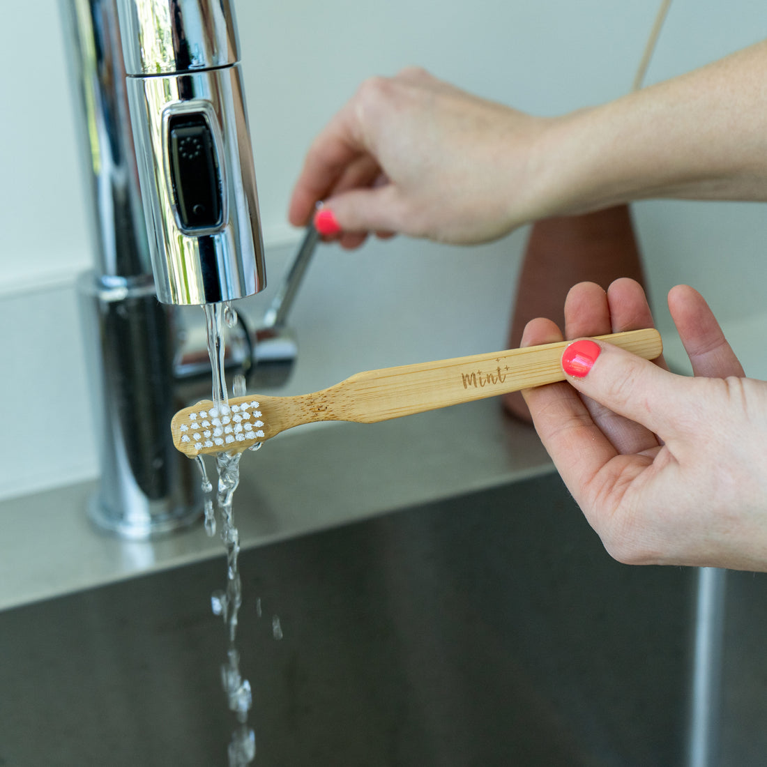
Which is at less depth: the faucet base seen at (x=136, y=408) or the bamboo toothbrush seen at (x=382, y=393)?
the bamboo toothbrush
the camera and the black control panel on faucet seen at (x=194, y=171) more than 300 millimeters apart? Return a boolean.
true
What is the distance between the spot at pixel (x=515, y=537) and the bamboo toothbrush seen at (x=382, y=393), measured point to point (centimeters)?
~22.6 centimeters
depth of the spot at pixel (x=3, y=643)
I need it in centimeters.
~63.4 centimeters
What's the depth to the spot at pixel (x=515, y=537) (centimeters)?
~70.9 centimeters
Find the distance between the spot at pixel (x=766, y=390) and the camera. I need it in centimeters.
~49.0 centimeters
